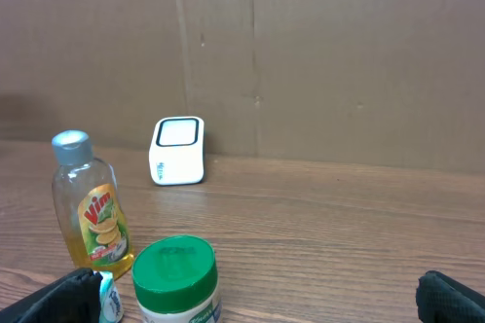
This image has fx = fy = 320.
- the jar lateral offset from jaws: 2.8in left.
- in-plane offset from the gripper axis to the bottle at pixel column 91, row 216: 6.8in left; 3.9in down.
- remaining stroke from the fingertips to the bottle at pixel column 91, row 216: 7.4in.
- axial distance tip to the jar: 4.7in.
